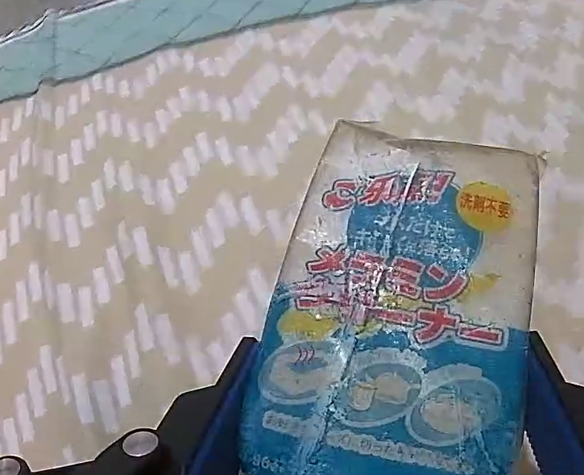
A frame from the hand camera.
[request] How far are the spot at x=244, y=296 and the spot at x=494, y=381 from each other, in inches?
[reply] 4
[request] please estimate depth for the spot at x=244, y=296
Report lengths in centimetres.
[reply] 17
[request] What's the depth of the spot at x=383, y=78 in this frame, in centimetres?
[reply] 23
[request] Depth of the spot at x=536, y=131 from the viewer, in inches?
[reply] 8
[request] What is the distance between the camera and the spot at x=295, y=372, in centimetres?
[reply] 10
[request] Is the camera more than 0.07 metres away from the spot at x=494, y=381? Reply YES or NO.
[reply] YES.
